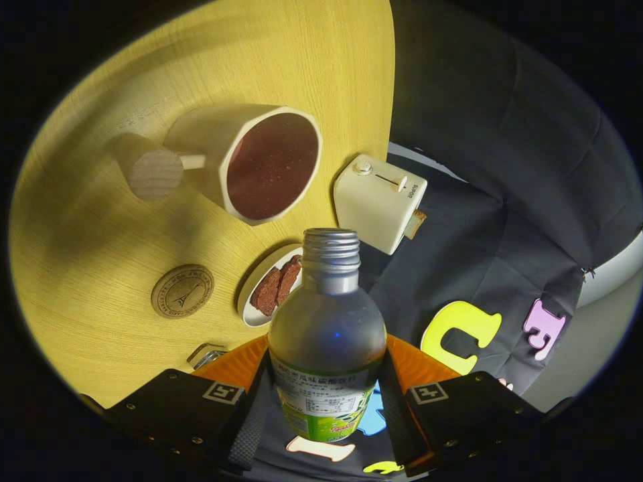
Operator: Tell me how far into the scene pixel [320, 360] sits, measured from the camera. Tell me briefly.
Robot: 3 inches.
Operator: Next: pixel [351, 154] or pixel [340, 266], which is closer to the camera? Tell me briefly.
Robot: It's pixel [340, 266].
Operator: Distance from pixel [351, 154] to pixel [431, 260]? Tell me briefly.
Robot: Straight line: 20 inches.
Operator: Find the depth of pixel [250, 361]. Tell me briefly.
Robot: It's roughly 4 inches from the lens.
